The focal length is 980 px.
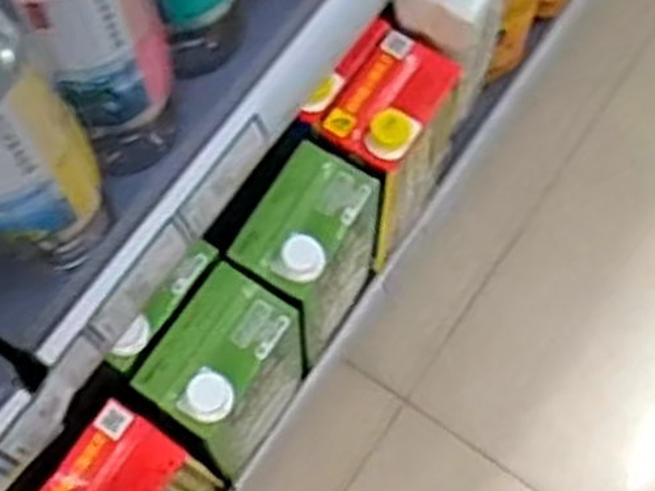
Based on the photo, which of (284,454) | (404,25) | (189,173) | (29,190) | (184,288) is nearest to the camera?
(29,190)

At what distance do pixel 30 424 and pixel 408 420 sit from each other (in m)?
0.497

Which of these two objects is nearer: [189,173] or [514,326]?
[189,173]

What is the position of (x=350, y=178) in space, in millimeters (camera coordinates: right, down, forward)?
(14, -42, 615)

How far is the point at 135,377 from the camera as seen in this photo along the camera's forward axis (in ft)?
1.878

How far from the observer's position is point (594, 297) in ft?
3.160

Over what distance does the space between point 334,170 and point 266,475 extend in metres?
0.349

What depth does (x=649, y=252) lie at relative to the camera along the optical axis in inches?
39.55

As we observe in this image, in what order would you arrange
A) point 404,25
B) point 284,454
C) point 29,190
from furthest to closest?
1. point 284,454
2. point 404,25
3. point 29,190

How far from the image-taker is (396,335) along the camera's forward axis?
0.875 metres

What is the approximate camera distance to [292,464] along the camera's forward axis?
852 millimetres

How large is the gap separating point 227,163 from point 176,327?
0.148 m

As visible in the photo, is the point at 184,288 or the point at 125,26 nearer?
the point at 125,26

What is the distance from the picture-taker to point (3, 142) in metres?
0.317

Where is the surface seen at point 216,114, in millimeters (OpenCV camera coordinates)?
(-52, -62, 460)

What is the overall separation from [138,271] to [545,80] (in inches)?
22.77

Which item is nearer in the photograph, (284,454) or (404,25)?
(404,25)

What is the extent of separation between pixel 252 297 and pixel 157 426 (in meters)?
0.093

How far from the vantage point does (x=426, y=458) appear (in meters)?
0.872

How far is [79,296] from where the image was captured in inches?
17.01

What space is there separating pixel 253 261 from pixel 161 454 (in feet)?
0.412

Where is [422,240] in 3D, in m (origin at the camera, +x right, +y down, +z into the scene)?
(0.080, -0.005, 0.831)

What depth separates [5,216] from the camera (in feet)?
1.188
